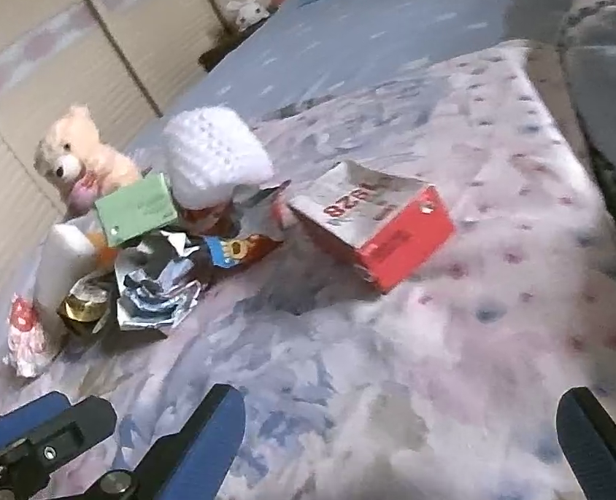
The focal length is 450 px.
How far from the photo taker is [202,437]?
9.2 centimetres

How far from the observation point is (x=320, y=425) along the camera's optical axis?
17.4 cm

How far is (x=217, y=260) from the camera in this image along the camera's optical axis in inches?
10.83

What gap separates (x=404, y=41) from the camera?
0.761 meters

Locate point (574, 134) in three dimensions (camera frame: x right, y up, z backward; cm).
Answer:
(18.9, 8.7, -27.7)

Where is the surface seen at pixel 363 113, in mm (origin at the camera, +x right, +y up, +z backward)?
(45, 120, -379)

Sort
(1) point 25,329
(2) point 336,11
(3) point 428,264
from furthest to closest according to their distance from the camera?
(2) point 336,11 > (1) point 25,329 > (3) point 428,264

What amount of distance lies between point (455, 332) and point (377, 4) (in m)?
1.227

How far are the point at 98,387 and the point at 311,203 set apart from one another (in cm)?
20.1

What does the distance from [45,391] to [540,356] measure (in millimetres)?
379

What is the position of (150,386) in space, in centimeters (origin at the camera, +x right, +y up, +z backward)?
(-9.9, -8.1, -25.5)

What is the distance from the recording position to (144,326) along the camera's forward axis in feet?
0.888

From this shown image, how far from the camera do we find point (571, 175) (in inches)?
7.87

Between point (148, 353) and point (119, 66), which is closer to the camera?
point (148, 353)

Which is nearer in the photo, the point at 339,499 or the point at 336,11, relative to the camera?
the point at 339,499

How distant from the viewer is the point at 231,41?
218.5 centimetres

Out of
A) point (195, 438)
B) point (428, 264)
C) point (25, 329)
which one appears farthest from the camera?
point (25, 329)

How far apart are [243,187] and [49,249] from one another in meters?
0.186

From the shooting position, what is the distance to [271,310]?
0.247 meters

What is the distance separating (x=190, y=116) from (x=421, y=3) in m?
0.921

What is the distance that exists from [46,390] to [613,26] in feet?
1.817

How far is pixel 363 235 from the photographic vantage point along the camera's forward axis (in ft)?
0.640
